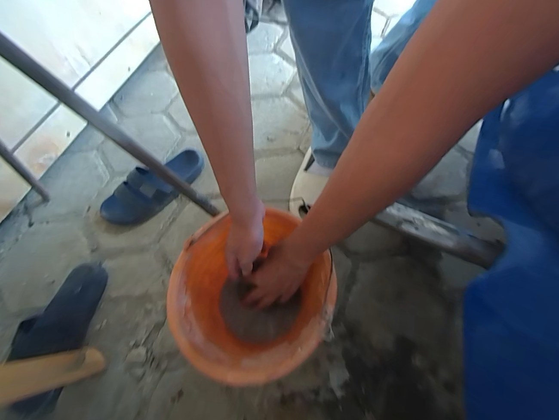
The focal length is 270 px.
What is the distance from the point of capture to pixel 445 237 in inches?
12.70

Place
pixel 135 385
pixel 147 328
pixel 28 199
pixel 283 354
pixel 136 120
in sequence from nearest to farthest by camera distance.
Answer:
pixel 283 354
pixel 135 385
pixel 147 328
pixel 28 199
pixel 136 120

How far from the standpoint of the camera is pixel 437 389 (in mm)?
443

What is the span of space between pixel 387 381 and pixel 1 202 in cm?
86.9

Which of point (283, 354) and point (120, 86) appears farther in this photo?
point (120, 86)

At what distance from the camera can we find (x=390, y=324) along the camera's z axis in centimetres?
49.7

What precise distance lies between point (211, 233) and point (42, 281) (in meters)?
0.412

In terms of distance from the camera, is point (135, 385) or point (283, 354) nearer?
point (283, 354)

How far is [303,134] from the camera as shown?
0.703 metres

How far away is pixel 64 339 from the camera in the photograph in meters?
0.501

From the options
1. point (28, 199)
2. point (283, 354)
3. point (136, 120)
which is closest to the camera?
point (283, 354)

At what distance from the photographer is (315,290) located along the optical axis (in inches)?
16.75

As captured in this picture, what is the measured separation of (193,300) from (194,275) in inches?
1.53

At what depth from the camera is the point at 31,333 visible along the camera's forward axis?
1.634ft

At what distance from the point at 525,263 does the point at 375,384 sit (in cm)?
32.8

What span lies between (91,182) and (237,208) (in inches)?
20.63

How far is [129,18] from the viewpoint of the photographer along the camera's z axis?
732mm

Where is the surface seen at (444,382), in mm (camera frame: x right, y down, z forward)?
(278, 290, 448)

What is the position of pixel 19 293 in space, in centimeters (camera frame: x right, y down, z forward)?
(-53.3, 17.1, 54.7)

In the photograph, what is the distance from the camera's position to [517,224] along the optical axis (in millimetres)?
266

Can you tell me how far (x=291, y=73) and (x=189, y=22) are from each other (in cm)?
64.4

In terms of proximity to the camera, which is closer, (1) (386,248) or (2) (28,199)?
(1) (386,248)

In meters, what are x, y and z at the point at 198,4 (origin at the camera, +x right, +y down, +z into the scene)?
(-0.063, -0.161, 0.209)
